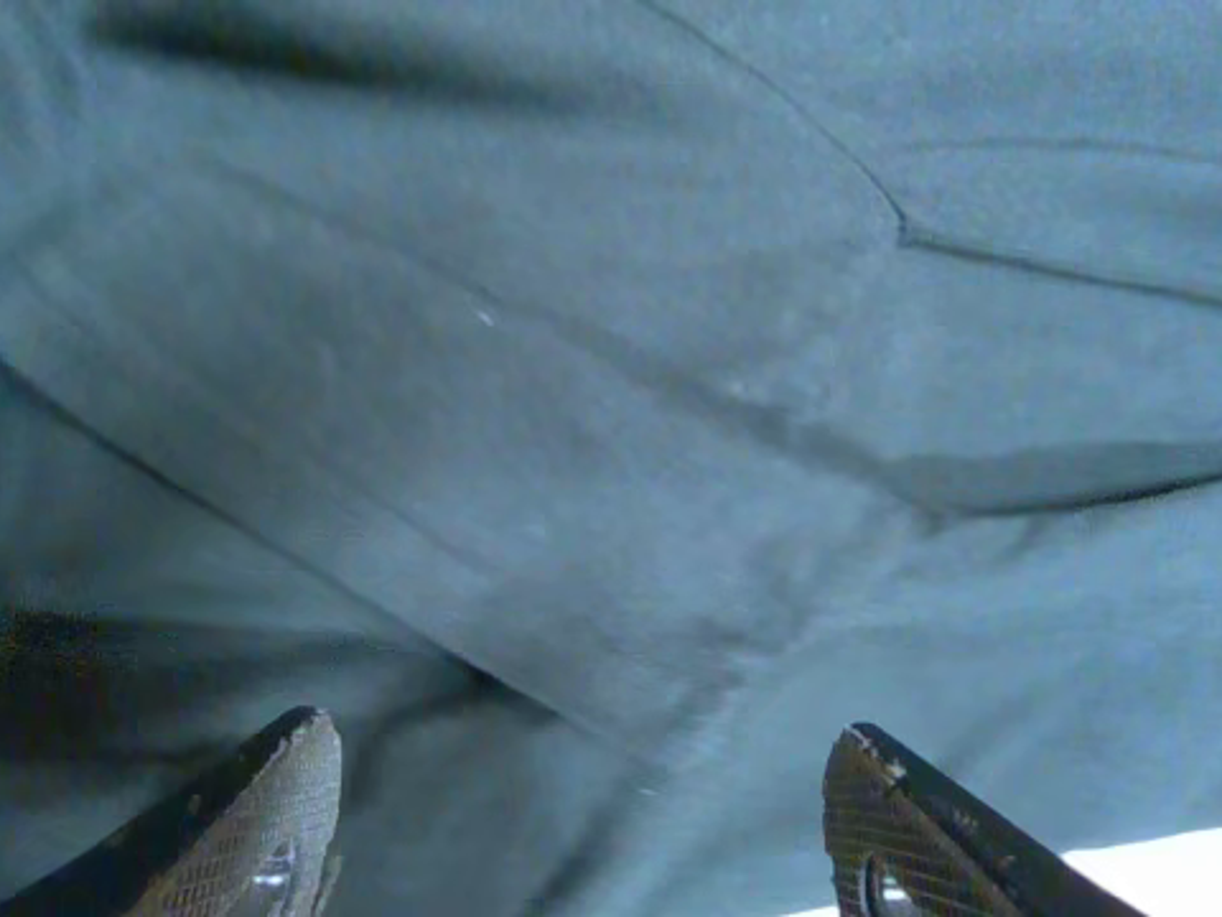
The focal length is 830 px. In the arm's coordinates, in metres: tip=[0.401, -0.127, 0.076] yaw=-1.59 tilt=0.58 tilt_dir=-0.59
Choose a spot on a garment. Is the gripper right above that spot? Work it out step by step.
Garment: at (617, 385)
Spot straight below the gripper: (455, 633)
Error right in the image ~ 0.036 m
Error up in the image ~ 0.053 m
Image right, in the arm's axes = (cos(yaw), sin(yaw)) = (cos(-1.59), sin(-1.59)) = (-0.019, -1.000)
Image up, in the arm's axes = (-sin(yaw), cos(yaw)) = (1.000, -0.019)
Move = error right * image right + error up * image up = 0.036 * (-0.019, -1.000) + 0.053 * (1.000, -0.019) = (0.052, -0.037) m
Goal = tip + move = (0.401, -0.127) + (0.052, -0.037) = (0.453, -0.164) m
Distance to move = sqrt(0.052**2 + (-0.037)**2) = 0.064 m
Lined up (within 0.02 m)? 0.064 >= 0.02, so no
